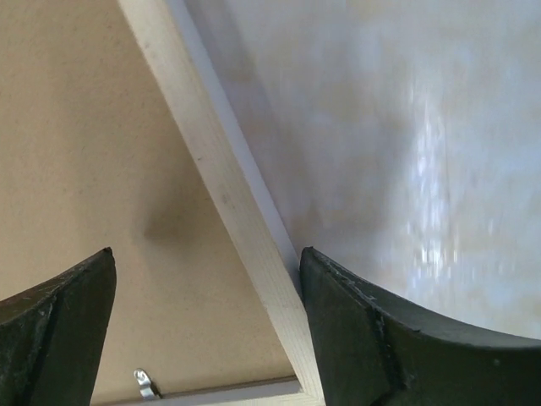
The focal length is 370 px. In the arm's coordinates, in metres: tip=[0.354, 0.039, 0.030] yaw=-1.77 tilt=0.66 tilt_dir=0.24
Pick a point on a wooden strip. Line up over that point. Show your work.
Wooden strip: pixel (161, 23)
Going straight down, the gripper lands at: (218, 242)
Offset right in the image ≈ -0.018 m
Offset up in the image ≈ 0.087 m
Image right, in the arm's axes = (cos(yaw), sin(yaw)) = (cos(-1.77), sin(-1.77)) = (-0.198, -0.980)
Image up, in the arm's axes = (-sin(yaw), cos(yaw)) = (0.980, -0.198)
Move = offset right · image right + offset up · image up = -0.018 · (-0.198, -0.980) + 0.087 · (0.980, -0.198) = (0.089, 0.000) m
Goal = tip + move = (0.354, 0.039) + (0.089, 0.000) = (0.443, 0.039) m
Distance to move = √(0.089² + 0.000²) = 0.089 m
Already lined up (within 0.02 m)? 0.089 ≥ 0.02, so no
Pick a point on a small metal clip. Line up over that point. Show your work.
Small metal clip: pixel (149, 391)
Going straight down, the gripper lands at: (218, 242)
Offset right in the image ≈ -0.040 m
Offset up in the image ≈ -0.094 m
Image right, in the arm's axes = (cos(yaw), sin(yaw)) = (cos(-1.77), sin(-1.77)) = (-0.198, -0.980)
Image up, in the arm's axes = (-sin(yaw), cos(yaw)) = (0.980, -0.198)
Move = offset right · image right + offset up · image up = -0.040 · (-0.198, -0.980) + (-0.094) · (0.980, -0.198) = (-0.084, 0.058) m
Goal = tip + move = (0.354, 0.039) + (-0.084, 0.058) = (0.270, 0.097) m
Distance to move = √((-0.084)² + 0.058²) = 0.102 m
Already lined up (within 0.02 m)? 0.102 ≥ 0.02, so no
